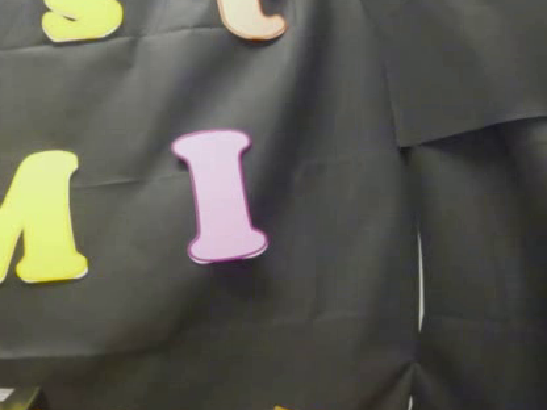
How far does point [163, 63] lie from the point of view of this shot, in cm? Round it. Say it as you would aloud. Answer: Ninety-two centimetres.
Which is at less depth: point [78, 296] or point [409, 280]? Answer: Point [78, 296].
Which is farther from the spot the photo was taken from, point [364, 132] or point [47, 312]? Answer: Point [364, 132].
Tell me how far into the scene point [11, 29] sits, measured from the camera. [cm] Round it. Say it as you would aloud. Answer: Eighty centimetres.
Is point [452, 272] more than 50 centimetres from where the picture was taken? Write 1 for yes and 0 for no. Answer: 1
How far from point [11, 29] is point [409, 280], in cm? Round it. Say it as you would aloud. Answer: One hundred nineteen centimetres.
Could you work out the distance between point [364, 132] and point [163, 63], in cm? Round it. Say it as you would aloud. Answer: Fifty-two centimetres.
